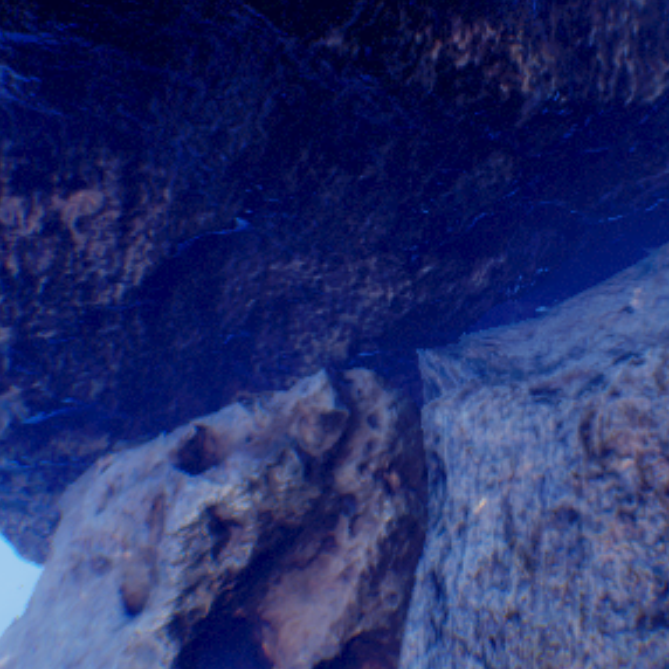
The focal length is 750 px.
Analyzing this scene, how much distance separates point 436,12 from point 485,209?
5.02 ft

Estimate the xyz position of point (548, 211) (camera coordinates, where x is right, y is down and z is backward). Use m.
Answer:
(1.52, -0.87, -5.05)

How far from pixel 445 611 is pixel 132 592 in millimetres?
1708

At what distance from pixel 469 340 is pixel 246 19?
330 centimetres

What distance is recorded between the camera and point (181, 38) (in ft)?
10.3

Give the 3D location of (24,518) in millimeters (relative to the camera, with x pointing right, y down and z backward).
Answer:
(-2220, 1324, -6308)

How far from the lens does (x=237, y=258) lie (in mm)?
4625

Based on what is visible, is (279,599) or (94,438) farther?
(94,438)

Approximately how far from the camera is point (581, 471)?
145 inches

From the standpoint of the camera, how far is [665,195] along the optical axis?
15.5ft

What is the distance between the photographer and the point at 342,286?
482cm

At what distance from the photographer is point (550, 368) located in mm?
4652

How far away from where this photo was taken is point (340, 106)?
3516mm

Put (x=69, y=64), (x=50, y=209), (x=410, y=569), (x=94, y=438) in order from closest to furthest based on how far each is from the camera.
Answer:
(x=69, y=64) → (x=50, y=209) → (x=410, y=569) → (x=94, y=438)

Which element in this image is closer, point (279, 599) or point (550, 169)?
point (550, 169)

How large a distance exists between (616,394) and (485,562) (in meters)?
1.09

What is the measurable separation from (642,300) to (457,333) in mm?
1365

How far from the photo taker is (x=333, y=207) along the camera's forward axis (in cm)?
423

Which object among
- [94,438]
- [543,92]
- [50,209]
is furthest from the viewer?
[94,438]

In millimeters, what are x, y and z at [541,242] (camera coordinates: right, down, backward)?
(1490, -661, -5152)

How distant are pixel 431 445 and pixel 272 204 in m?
1.68

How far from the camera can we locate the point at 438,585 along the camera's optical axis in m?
3.98

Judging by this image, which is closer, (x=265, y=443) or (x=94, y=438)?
(x=265, y=443)
